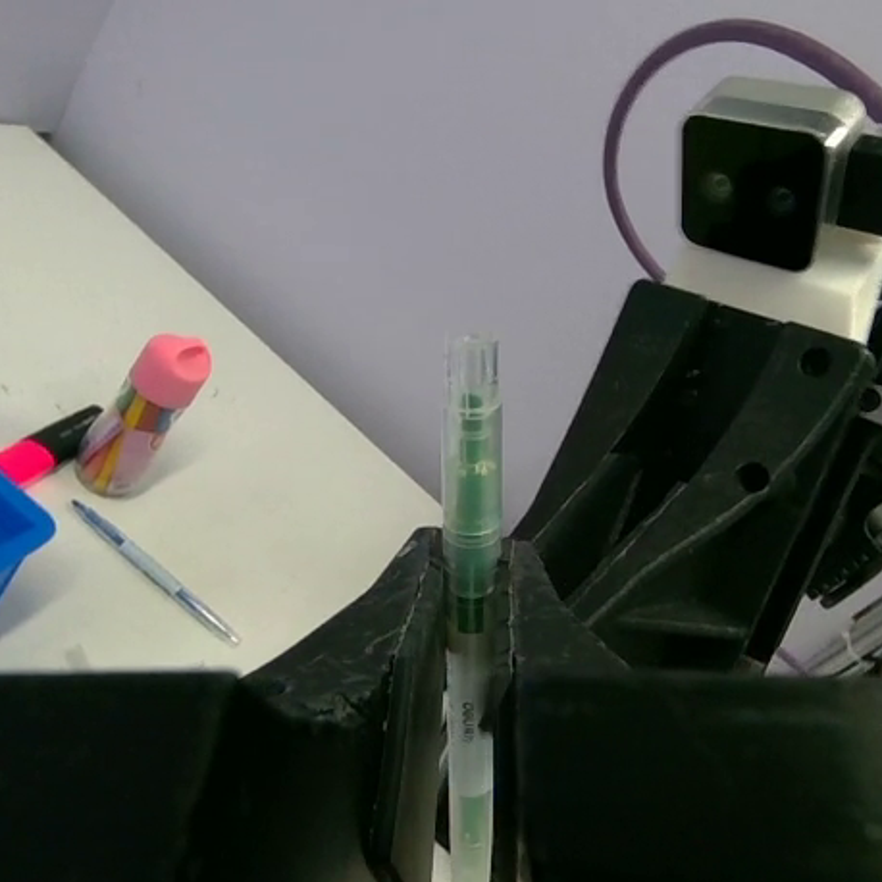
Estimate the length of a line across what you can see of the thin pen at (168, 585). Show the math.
Physical span ≈ 14.5 cm
Edges: (72, 500), (236, 644)
Span in pixels = √((236 - 72)² + (644 - 500)²) = 218 px
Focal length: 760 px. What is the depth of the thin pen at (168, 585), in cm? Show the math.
Depth = focal length × physical span / span in pixels = 760 × 14.5 / 218 = 50.6 cm
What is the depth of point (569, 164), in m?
0.692
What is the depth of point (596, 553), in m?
0.195
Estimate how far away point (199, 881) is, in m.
0.032
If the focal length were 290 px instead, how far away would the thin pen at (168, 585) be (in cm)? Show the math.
Depth = focal length × physical span / span in pixels = 290 × 14.5 / 218 = 19.3 cm
